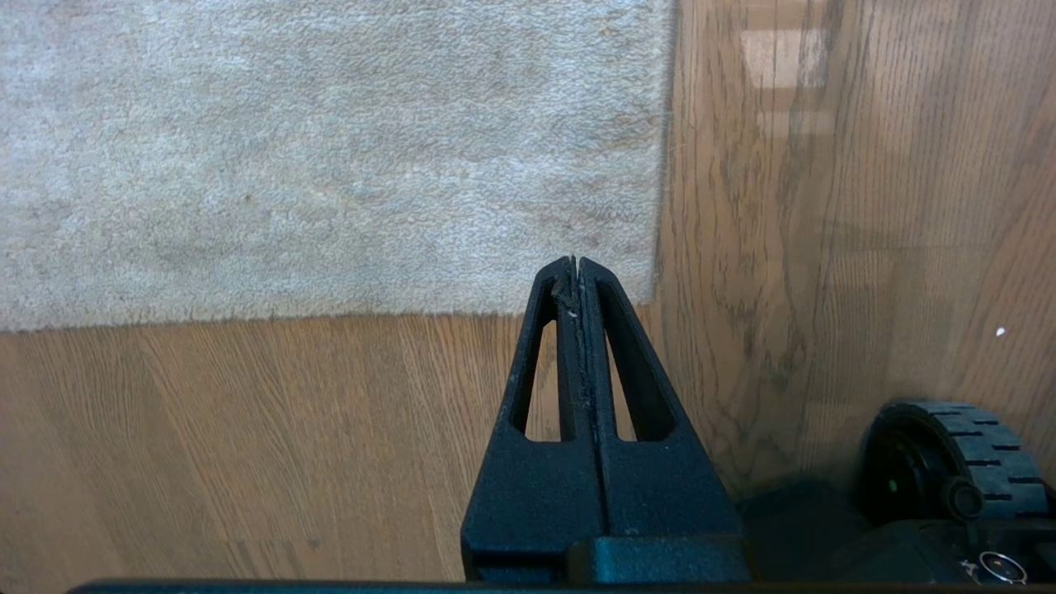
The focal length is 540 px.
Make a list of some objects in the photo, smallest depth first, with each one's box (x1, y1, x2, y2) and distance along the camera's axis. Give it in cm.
- light gray rug: [0, 0, 673, 330]; 43.9 cm
- black wheel: [858, 402, 1049, 525]; 44.5 cm

